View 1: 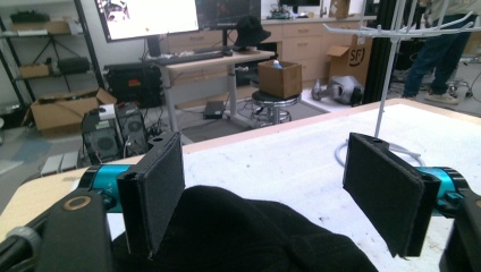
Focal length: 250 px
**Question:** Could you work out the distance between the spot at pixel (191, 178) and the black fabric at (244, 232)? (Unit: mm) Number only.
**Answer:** 237

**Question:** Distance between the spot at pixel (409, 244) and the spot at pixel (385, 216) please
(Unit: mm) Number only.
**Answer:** 10

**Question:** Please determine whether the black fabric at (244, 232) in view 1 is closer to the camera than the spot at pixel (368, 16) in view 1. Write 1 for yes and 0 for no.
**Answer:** 1

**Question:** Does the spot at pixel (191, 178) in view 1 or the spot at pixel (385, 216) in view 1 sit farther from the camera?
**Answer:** spot at pixel (191, 178) in view 1

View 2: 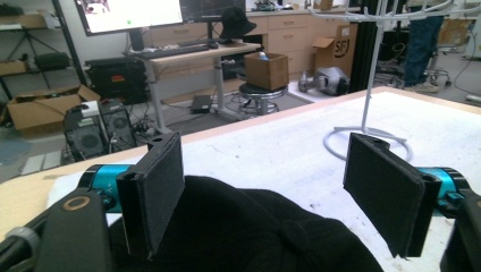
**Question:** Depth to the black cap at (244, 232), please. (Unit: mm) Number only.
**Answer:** 149

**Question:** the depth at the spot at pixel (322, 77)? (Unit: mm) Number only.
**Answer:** 2475

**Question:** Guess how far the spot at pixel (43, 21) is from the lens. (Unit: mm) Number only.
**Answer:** 2120

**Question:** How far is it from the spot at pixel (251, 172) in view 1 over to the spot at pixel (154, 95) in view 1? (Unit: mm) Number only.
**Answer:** 2470

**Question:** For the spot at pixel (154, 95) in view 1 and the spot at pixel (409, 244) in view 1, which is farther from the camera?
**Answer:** spot at pixel (154, 95) in view 1

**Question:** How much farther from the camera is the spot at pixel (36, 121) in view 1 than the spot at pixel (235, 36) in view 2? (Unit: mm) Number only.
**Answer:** 344

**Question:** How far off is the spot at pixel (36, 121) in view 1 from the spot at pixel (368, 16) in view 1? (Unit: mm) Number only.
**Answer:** 4062

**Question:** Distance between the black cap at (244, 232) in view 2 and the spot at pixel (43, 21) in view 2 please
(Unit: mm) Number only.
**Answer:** 2807

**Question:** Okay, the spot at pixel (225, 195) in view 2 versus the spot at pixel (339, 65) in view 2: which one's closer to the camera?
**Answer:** spot at pixel (225, 195) in view 2

